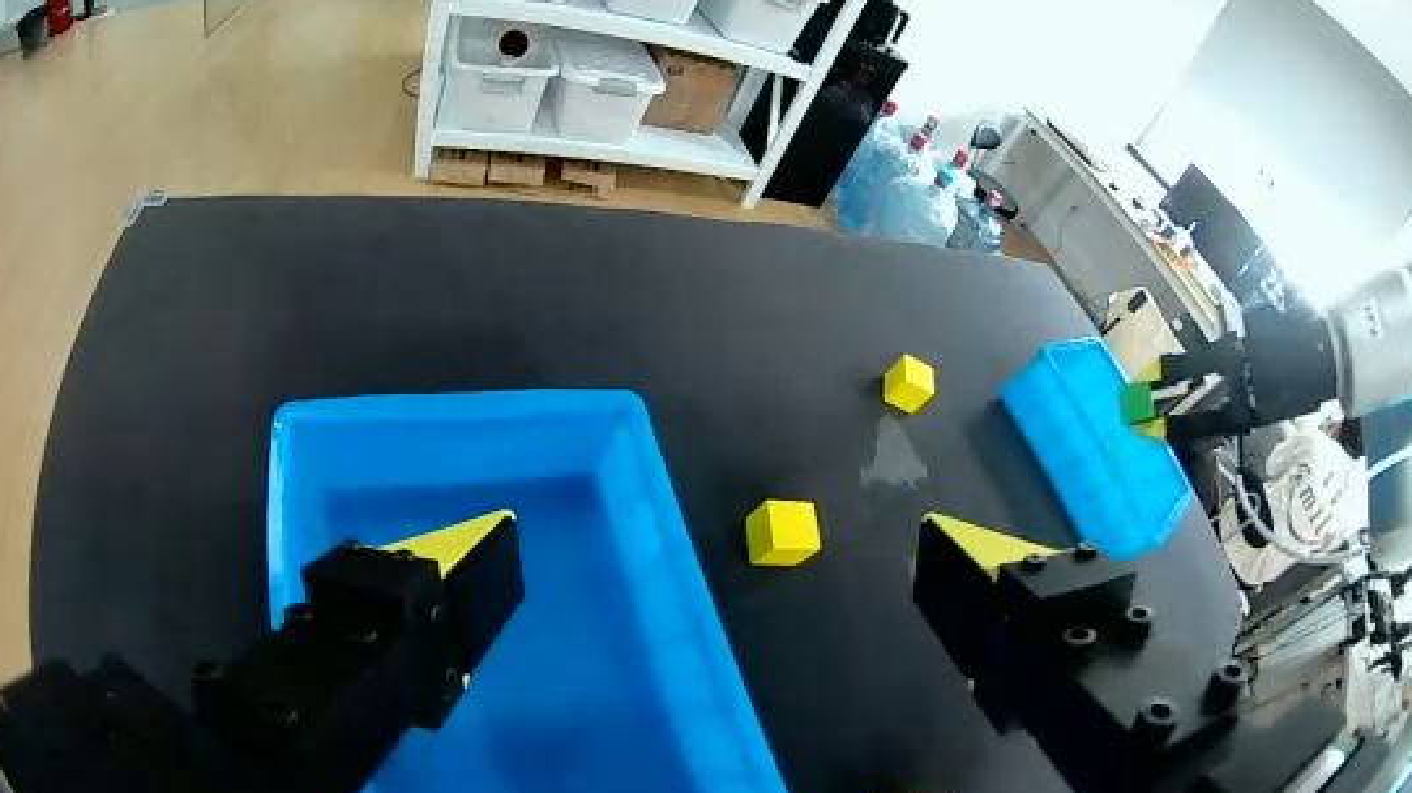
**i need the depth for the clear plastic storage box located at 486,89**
About 1.269 m.

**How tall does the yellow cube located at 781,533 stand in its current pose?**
I'd say 0.028 m.

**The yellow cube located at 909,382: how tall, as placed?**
I'd say 0.030 m.

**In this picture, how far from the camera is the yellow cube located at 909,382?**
That's 0.411 m.

